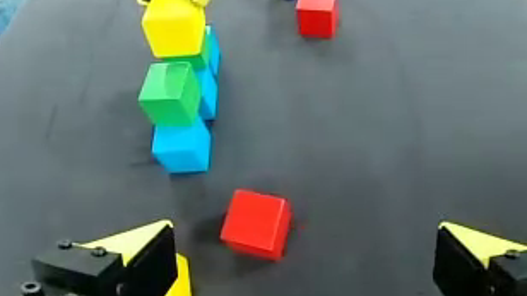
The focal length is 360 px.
(1) If the robot turned its wrist camera as little as possible so that the green cube at <171, 88> ended up dead centre, would it turn right or left?
Solution: left
(2) If rows were numbered upward starting from the bottom edge, which of the small red cube at <259, 218> or the blue cube at <182, 148> would be in a lower-numbered row?
Solution: the small red cube
(3) To set a sponge in the same half of the image as the yellow cube at <175, 21>, should the robot put it in the right or left half?
Solution: left
(4) A crop window is centered on the small red cube at <259, 218>. To re-center it on the yellow cube at <175, 21>, which way should it slide, right or left?
Solution: left
(5) Which way should the camera pan to bring the green cube at <171, 88> to the centre of the view, left or right?
Solution: left
